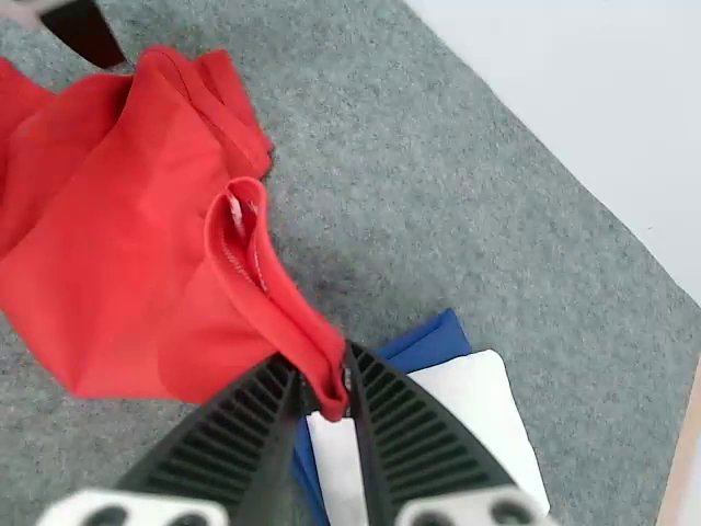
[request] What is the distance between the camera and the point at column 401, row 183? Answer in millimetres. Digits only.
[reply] 414
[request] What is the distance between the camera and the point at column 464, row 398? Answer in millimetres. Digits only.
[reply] 327
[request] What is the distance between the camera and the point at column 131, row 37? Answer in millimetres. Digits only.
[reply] 335
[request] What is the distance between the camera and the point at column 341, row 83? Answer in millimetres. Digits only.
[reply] 404
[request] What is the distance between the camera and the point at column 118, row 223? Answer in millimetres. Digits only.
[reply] 269
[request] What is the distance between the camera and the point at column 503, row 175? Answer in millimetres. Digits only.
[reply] 468
